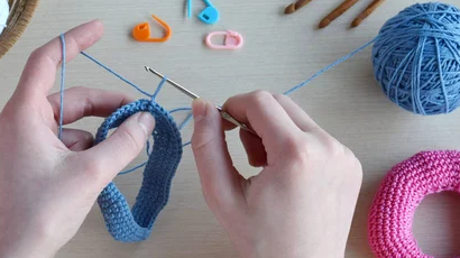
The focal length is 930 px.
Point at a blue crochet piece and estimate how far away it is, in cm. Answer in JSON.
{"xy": [150, 178], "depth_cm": 56.7}
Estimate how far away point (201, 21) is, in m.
0.60
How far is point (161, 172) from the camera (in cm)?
56.2
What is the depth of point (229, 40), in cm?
59.7
